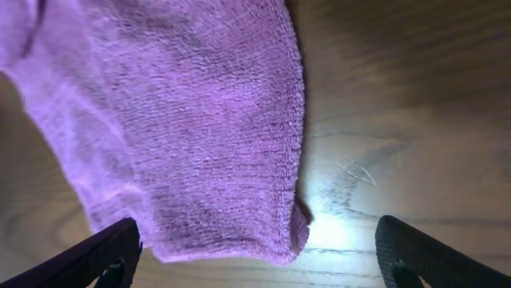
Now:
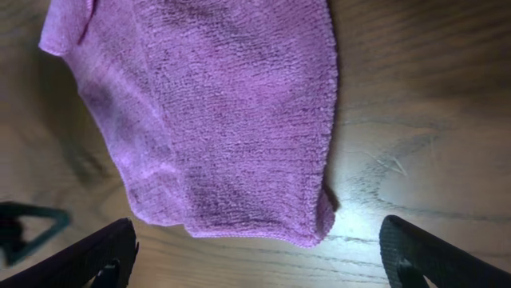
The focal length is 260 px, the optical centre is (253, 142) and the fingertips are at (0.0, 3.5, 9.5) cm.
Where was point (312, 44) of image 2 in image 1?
[278, 57]
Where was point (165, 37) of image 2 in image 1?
[122, 50]
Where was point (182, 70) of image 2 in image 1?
[143, 85]
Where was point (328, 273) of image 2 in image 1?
[305, 286]
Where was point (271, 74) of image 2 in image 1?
[238, 87]
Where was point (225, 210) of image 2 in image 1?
[196, 231]
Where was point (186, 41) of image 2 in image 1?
[145, 55]
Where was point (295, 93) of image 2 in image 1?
[263, 107]
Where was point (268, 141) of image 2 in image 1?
[238, 156]
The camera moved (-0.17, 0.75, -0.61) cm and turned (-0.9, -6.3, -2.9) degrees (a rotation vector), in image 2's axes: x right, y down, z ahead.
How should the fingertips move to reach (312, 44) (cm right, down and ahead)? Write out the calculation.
Match in image 1: (278, 57)
Lens distortion: small
Without the rotation = (278, 57) rotated by (0.9, 6.3, 2.9) degrees = (312, 53)
Disparity in y = 53 - 44 = 9 px, too small to triangulate
Estimated depth: about 14.7 cm
Right of the camera = (x - centre x) * depth / focal length = (312 - 253) * 14.7 / 260 = 3.3 cm
Down from the camera = (y - centre y) * depth / focal length = (44 - 142) * 14.7 / 260 = -5.5 cm
Offset = (right, down, depth) - fingertips = (3.3, -5.5, 14.7) - (0.0, 3.5, 9.5) = (3.3, -9.0, 5.2) cm
If I closed now, would that point be between the fingertips? no
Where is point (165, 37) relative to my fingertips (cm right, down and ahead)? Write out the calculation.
Match in image 1: (122, 50)
Lens distortion: small
Without the rotation = (122, 50) rotated by (0.9, 6.3, 2.9) degrees = (160, 44)
Disparity in y = 44 - 37 = 7 px, too small to triangulate
Estimated depth: about 18.3 cm
Right of the camera = (x - centre x) * depth / focal length = (165 - 253) * 18.3 / 260 = -6.2 cm
Down from the camera = (y - centre y) * depth / focal length = (37 - 142) * 18.3 / 260 = -7.4 cm
Offset = (right, down, depth) - fingertips = (-6.2, -7.4, 18.3) - (0.0, 3.5, 9.5) = (-6.2, -10.9, 8.8) cm
If I closed now, would that point be between the fingertips? no
